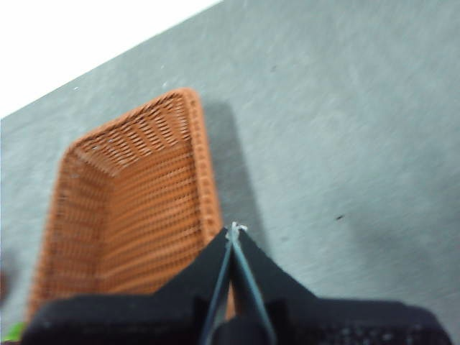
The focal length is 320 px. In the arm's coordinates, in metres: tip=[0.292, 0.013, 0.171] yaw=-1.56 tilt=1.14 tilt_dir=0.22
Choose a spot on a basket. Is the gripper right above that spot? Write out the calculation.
Basket: at (130, 208)
Where the gripper would land: (321, 336)
Error right in the image ≈ -0.190 m
Error up in the image ≈ 0.148 m
Image right, in the arm's axes = (cos(yaw), sin(yaw)) = (cos(-1.56), sin(-1.56)) = (0.011, -1.000)
Image up, in the arm's axes = (-sin(yaw), cos(yaw)) = (1.000, 0.011)
Move = error right × image right + error up × image up = -0.190 × (0.011, -1.000) + 0.148 × (1.000, 0.011) = (0.146, 0.192) m
New position = tip + move = (0.292, 0.013) + (0.146, 0.192) = (0.438, 0.205) m
Length of the move = √(0.146² + 0.192²) = 0.241 m
Lined up (within 0.02 m)? 0.241 ≥ 0.02, so no
